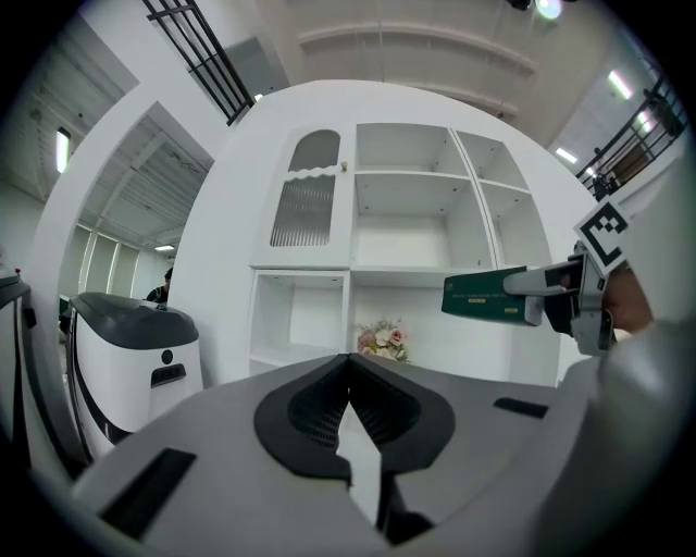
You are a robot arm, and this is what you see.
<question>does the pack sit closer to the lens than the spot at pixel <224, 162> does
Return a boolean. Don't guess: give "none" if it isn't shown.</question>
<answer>True</answer>
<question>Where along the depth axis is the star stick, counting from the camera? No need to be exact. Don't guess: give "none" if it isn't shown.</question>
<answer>none</answer>
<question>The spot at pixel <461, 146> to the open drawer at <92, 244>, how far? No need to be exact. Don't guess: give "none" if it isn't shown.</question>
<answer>none</answer>
